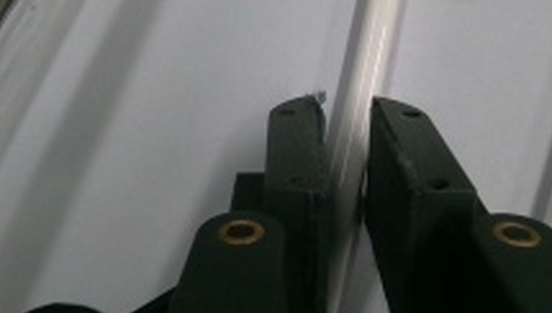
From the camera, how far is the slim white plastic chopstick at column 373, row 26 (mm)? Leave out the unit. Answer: 125
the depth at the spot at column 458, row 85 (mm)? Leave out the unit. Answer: 122
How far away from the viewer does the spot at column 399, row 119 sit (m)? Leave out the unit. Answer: 0.089
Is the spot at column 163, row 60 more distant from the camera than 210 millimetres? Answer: Nope
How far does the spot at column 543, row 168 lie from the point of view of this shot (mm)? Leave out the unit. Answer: 115
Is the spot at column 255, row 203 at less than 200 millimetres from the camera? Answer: Yep
